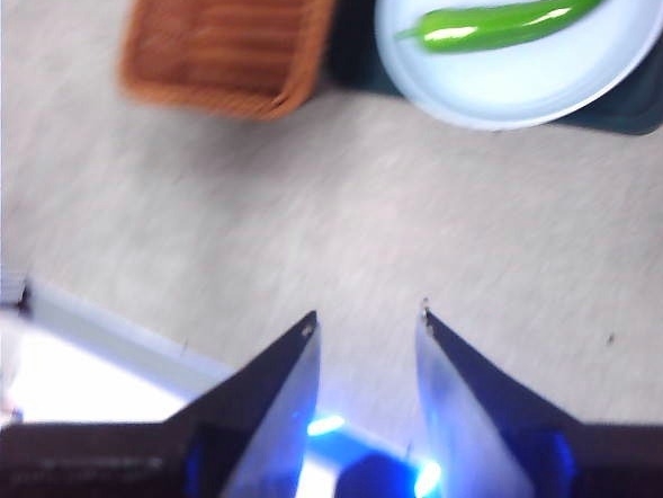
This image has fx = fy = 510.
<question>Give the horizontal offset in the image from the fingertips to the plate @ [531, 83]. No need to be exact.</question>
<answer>Around 5in right.</answer>
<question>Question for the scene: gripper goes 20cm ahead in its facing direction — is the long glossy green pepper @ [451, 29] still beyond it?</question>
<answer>yes</answer>
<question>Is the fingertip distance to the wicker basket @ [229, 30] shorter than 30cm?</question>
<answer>no</answer>
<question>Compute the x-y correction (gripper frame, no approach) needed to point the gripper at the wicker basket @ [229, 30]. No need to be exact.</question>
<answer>It's 5in left and 3in up.</answer>
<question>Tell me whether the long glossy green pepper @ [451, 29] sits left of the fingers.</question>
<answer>no</answer>
